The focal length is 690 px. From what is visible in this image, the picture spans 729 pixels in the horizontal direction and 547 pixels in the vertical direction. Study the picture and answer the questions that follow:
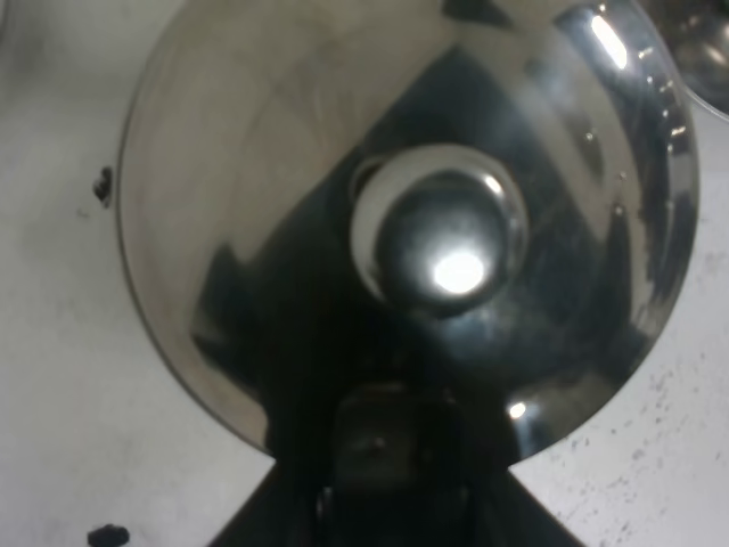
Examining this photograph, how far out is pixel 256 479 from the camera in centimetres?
17.9

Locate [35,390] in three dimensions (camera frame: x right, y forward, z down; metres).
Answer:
(-0.083, 0.178, 0.030)

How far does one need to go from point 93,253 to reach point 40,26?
56 mm

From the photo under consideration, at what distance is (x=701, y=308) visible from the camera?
17.2cm

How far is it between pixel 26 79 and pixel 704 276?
0.172 m

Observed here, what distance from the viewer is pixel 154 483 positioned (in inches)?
7.08

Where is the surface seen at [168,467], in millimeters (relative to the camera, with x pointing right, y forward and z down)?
(-50, 179, 50)

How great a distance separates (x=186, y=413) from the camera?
17.8 cm

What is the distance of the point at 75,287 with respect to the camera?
17.5 cm

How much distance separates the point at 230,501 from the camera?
180 mm

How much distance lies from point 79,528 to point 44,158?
9.5cm

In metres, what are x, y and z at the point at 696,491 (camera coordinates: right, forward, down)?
(0.085, 0.178, 0.056)

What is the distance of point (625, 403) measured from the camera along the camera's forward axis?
0.176m

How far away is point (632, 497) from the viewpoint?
179mm

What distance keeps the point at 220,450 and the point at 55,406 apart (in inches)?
1.71

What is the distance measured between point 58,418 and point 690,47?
177 millimetres

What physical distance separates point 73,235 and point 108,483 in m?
0.064

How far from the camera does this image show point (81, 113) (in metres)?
0.170
